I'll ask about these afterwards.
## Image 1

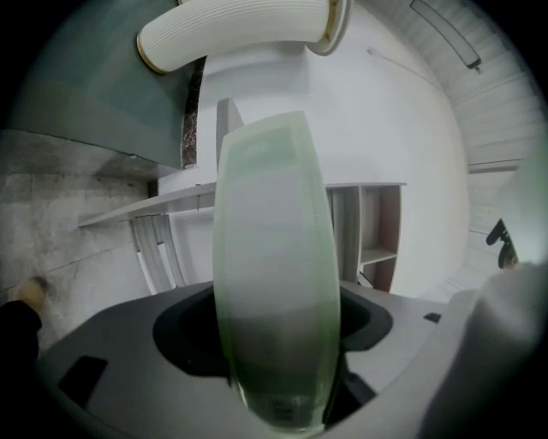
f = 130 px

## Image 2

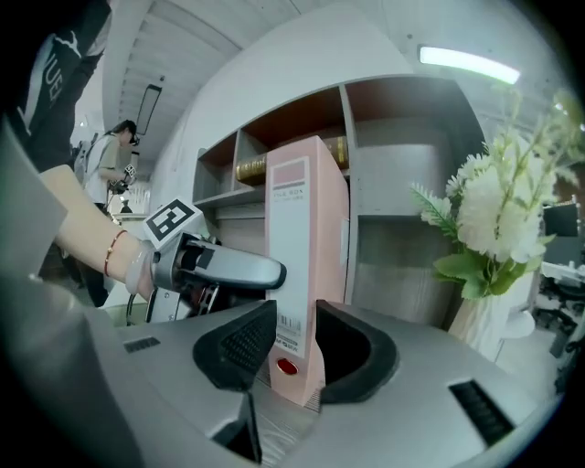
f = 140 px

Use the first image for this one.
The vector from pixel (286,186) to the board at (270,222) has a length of 1in.
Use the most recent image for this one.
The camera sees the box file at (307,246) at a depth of 4in.
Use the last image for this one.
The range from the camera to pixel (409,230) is 10in.
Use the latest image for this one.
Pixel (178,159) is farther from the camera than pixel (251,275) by 40in.
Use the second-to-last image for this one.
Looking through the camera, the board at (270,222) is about 3in away.
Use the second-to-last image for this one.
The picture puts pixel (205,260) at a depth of 22in.
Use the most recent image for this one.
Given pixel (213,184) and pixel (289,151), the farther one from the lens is pixel (213,184).
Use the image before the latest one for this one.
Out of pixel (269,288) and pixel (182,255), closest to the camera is pixel (269,288).
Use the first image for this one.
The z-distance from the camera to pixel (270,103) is 19in.
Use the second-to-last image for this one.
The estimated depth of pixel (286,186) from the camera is 3in.
